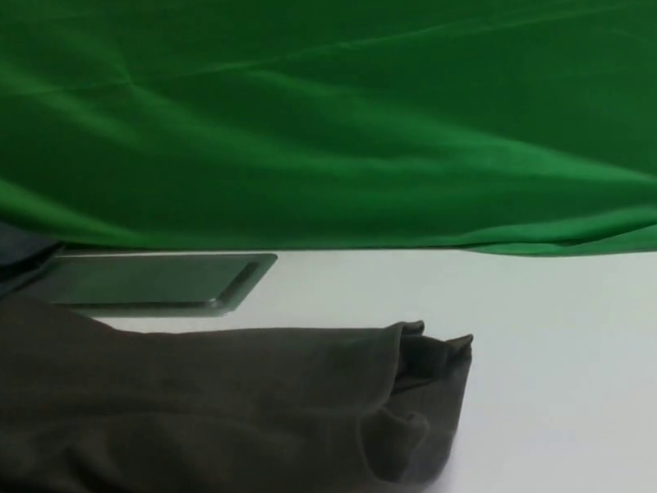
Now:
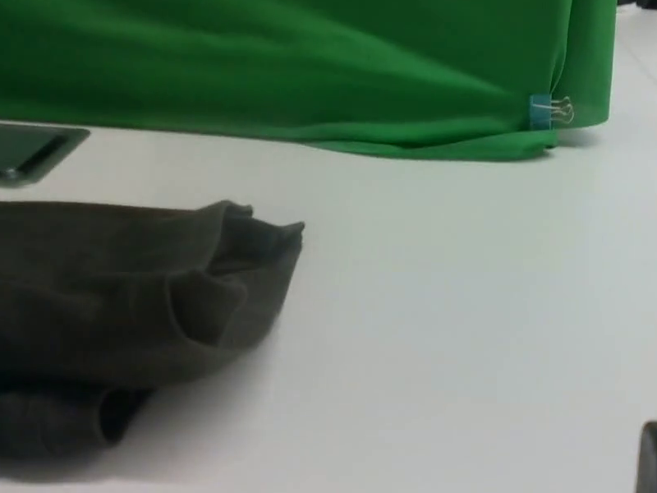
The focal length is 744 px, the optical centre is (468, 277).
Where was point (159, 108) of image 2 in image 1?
[335, 228]
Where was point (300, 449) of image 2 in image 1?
out of view
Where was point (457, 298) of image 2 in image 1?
[633, 407]
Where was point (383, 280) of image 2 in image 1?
[556, 391]
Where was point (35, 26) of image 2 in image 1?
[229, 167]
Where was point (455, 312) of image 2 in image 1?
[632, 423]
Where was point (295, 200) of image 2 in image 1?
[461, 309]
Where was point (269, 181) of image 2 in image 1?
[438, 293]
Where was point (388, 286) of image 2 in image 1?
[561, 397]
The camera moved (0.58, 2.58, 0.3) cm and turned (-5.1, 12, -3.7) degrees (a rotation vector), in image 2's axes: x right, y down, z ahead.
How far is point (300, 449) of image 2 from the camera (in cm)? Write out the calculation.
Same point in image 1: out of view, so can't triangulate
Depth ≈ 32.1 cm
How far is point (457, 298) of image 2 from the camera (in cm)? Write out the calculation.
Same point in image 1: (633, 407)
Lens distortion: small
Without the rotation = (633, 407) rotated by (5.1, -12, 3.7) degrees = (467, 342)
Parallax in y = 342 − 298 = 44 px
Pixels from centre = 342 − 277 = 65 px
Depth = (focal length × move down − pixels from centre × move ahead) ÷ parallax = (744 × 2.58 − 65 × 0.3) ÷ 44 = (1919.52 − 19.5) ÷ 44 = 1900.02 ÷ 44 = 43.2 cm
